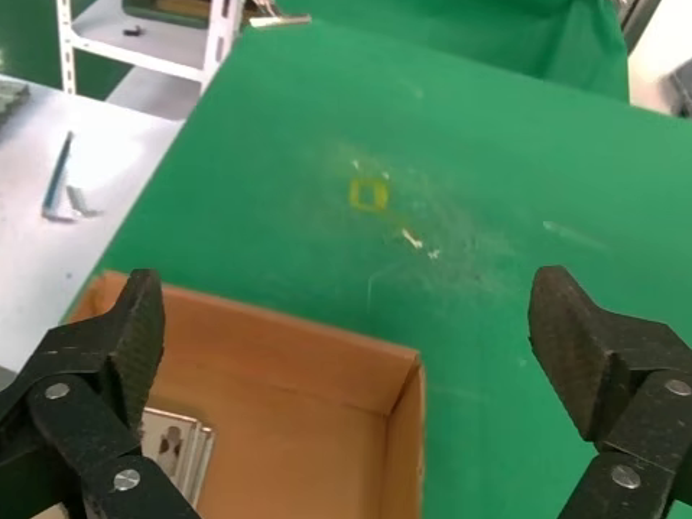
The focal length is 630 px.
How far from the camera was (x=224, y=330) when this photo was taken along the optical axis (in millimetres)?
344

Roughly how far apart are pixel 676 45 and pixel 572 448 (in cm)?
164.9

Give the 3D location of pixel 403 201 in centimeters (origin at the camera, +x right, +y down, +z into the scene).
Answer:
(4.6, -4.7, 52.0)

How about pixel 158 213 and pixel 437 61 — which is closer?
pixel 158 213

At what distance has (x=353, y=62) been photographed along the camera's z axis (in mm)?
666

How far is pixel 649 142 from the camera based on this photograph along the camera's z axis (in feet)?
2.27

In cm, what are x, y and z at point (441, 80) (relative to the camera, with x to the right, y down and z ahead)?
(10.1, -19.3, 68.2)

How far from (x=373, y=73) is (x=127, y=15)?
1.15 meters

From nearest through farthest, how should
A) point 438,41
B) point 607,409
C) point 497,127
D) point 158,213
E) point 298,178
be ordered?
1. point 607,409
2. point 158,213
3. point 298,178
4. point 497,127
5. point 438,41

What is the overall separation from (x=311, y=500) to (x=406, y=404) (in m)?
0.07

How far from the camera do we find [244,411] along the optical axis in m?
0.35

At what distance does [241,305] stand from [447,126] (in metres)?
0.36

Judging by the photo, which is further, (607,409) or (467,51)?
(467,51)

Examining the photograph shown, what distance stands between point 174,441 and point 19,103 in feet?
1.72

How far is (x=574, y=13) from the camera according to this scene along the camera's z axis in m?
1.17

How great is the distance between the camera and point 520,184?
57.8 cm

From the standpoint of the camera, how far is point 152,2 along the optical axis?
62.33 inches

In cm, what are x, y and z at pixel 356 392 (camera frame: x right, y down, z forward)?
(0.5, 7.6, 36.1)

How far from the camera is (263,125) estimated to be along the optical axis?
552mm

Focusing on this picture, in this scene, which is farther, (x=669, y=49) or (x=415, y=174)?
(x=669, y=49)

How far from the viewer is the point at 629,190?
61.6 cm

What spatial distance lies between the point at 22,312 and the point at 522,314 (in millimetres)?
387

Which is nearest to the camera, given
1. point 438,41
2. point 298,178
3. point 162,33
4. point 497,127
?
point 298,178
